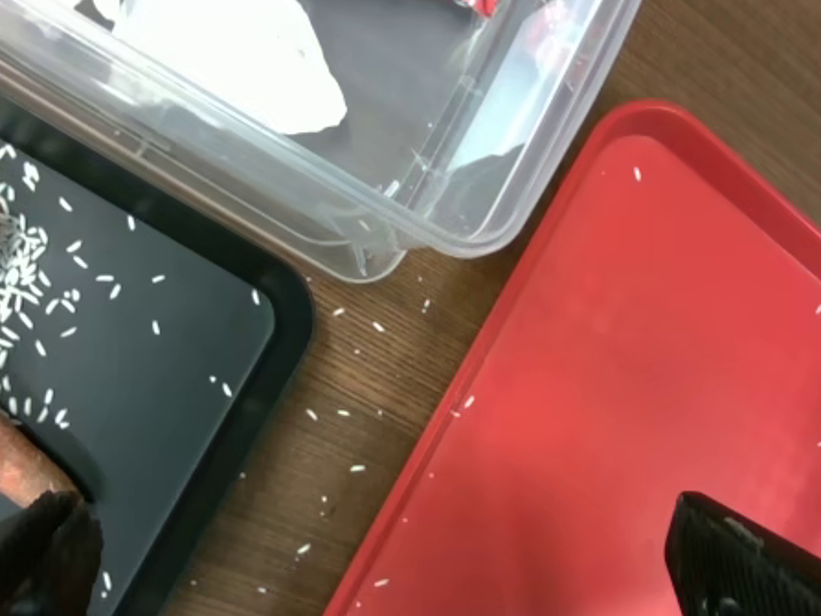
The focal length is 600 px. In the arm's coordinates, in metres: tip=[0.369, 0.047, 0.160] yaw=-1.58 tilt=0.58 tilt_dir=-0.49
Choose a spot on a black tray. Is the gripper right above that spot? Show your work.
Black tray: pixel (224, 267)
Where the gripper would land: (268, 411)
Gap right in the picture: about -0.019 m
Gap up in the picture: about 0.060 m
Picture right, in the arm's axes = (cos(yaw), sin(yaw)) = (cos(-1.58), sin(-1.58)) = (-0.009, -1.000)
Picture up, in the arm's axes = (-sin(yaw), cos(yaw)) = (1.000, -0.009)
Move = gap right * picture right + gap up * picture up = -0.019 * (-0.009, -1.000) + 0.060 * (1.000, -0.009) = (0.060, 0.018) m
New position = tip + move = (0.369, 0.047) + (0.060, 0.018) = (0.429, 0.065) m
Length of the move = sqrt(0.060^2 + 0.018^2) = 0.063 m
Lined up (within 0.02 m)? 0.063 >= 0.02, so no
